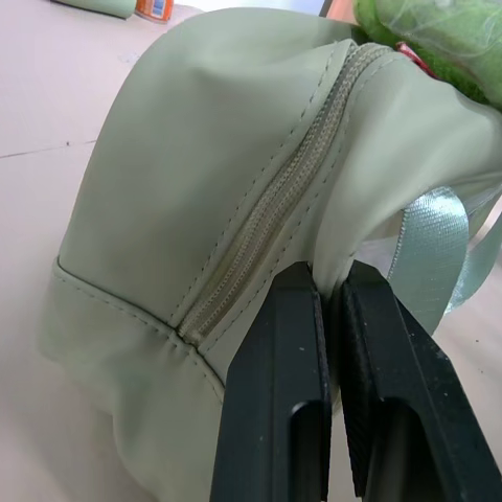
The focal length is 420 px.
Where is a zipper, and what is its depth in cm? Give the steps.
Pixel: (244, 256)
Edges: (189, 342), (375, 44)
Span in the image = sqrt((375 - 189)^2 + (342 - 44)^2) = 351 px
True span: about 9.5 cm
Depth = focal length * true span / span in the image = 420 * 9.5 / 351 = 11.4 cm
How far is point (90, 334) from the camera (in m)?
0.13
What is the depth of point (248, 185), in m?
0.11
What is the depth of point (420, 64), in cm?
11.6
